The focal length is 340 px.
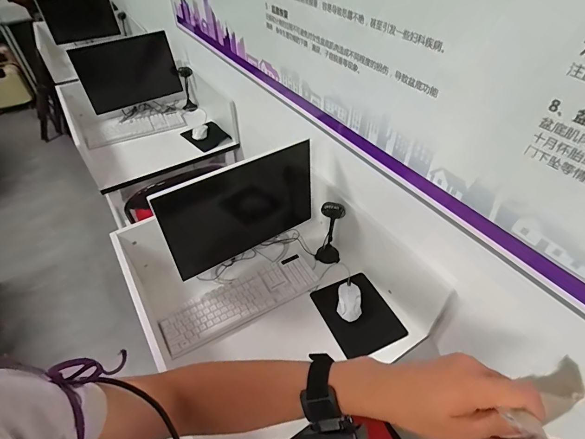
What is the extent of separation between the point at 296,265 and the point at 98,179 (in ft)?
2.85

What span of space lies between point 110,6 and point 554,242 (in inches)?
59.46

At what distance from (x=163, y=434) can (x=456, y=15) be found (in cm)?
92.0

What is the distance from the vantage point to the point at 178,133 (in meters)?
1.32

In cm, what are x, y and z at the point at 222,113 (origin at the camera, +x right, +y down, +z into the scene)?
(-31.0, -46.9, 153.3)

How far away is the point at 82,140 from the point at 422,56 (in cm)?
106.5

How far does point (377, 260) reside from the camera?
1.02m

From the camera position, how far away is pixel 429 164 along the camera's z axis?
0.66 m

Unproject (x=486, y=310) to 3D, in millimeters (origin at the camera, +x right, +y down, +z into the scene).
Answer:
(519, 243, 921)

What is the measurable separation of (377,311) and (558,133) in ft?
1.89

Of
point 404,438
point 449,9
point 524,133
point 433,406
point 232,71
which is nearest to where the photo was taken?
point 433,406

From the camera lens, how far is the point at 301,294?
0.93 metres

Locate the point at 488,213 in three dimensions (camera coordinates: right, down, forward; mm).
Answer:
(334, -10, 586)

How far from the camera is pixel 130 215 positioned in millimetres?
1156

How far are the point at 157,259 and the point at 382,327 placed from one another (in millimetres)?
598

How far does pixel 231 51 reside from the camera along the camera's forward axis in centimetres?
100.3

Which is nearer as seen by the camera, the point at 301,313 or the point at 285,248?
the point at 301,313

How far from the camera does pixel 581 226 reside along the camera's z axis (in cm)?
48.2

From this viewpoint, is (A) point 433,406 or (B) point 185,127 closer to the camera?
(A) point 433,406

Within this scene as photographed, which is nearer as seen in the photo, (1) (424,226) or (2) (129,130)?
(1) (424,226)

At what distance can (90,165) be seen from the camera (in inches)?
48.31

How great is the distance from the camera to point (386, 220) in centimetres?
97.6

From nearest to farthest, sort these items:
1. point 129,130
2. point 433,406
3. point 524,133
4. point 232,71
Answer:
point 433,406, point 524,133, point 129,130, point 232,71
